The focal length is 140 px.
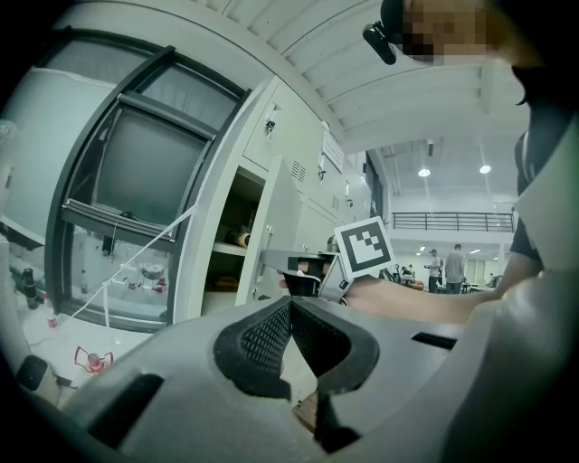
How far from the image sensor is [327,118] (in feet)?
4.344

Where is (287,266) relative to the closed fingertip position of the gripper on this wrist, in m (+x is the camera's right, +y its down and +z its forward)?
(-0.011, 0.000, 0.080)

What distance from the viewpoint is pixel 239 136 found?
12.55 inches

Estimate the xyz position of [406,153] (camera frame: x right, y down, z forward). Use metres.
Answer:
(3.927, -2.552, 3.396)

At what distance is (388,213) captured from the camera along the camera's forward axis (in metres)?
4.829

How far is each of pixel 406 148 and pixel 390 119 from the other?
3645 millimetres

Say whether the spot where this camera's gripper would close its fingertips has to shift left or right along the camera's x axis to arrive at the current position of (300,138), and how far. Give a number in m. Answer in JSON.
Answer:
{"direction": "right", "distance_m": 0.037}

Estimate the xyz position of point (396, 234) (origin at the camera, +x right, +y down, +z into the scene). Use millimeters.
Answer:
(4434, 229, 4815)

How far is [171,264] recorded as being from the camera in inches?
28.08

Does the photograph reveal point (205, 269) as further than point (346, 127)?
No

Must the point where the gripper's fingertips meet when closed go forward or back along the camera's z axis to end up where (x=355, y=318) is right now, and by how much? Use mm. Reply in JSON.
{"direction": "back", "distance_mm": 41}

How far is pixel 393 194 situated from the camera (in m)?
5.113

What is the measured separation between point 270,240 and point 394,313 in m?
0.234

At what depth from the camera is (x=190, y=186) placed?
0.790m

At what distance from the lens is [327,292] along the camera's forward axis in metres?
0.150

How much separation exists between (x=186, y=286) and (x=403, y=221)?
666.3 centimetres

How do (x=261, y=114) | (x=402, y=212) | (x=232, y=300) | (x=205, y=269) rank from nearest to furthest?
1. (x=205, y=269)
2. (x=261, y=114)
3. (x=232, y=300)
4. (x=402, y=212)

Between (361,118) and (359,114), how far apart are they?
0.059 metres

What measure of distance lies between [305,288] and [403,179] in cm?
655.8

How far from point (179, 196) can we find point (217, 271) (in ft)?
1.900

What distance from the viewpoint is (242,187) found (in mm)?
485

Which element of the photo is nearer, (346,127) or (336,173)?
(336,173)

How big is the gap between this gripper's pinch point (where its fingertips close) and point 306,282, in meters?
0.114

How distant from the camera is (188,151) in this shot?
30.43 inches

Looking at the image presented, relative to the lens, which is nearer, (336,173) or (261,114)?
(261,114)

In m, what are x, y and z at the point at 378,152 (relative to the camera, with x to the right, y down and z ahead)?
(2.922, -2.526, 3.676)

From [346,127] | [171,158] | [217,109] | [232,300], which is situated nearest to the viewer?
[232,300]
